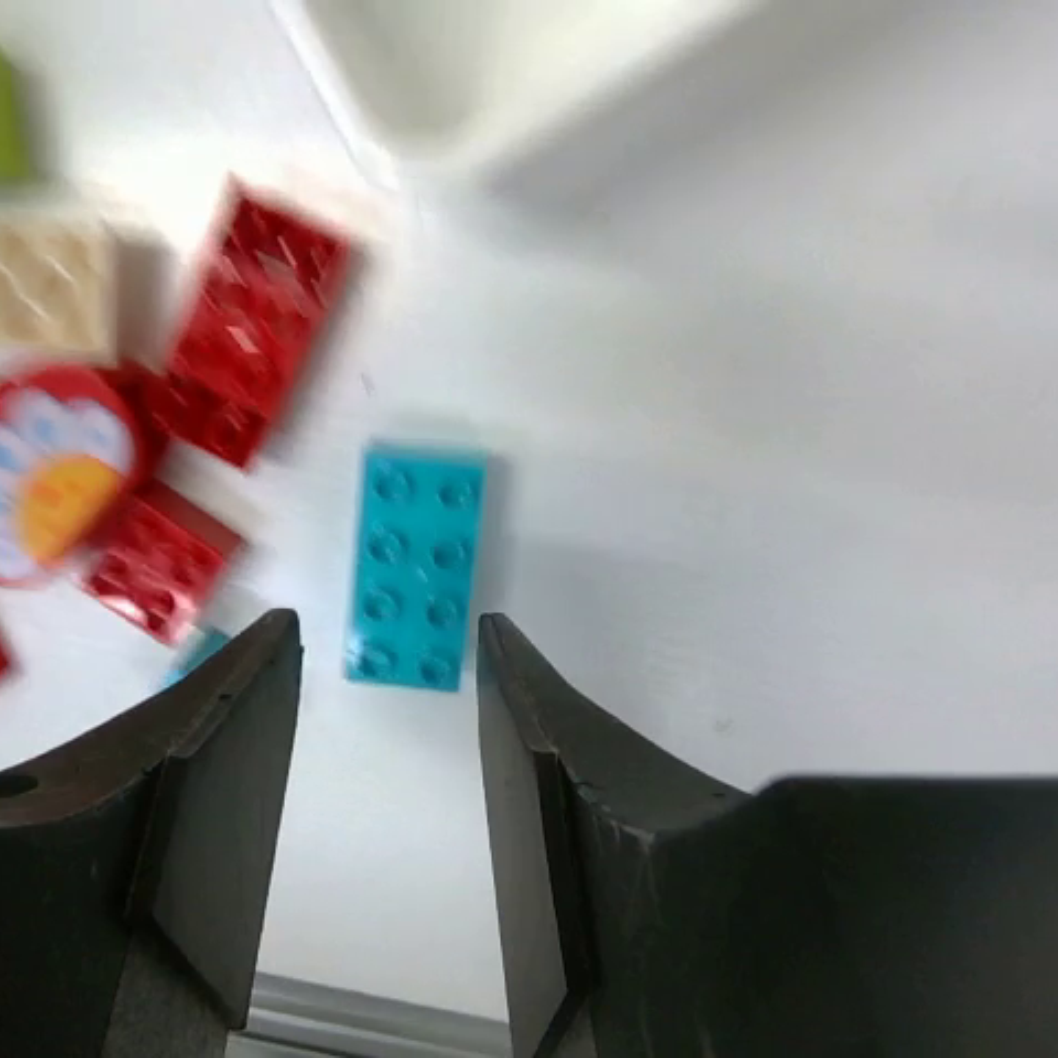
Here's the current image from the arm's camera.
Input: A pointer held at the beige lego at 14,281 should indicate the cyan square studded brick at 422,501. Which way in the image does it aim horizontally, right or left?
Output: Right
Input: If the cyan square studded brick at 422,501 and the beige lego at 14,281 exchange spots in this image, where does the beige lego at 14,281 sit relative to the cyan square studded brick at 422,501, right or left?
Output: Right
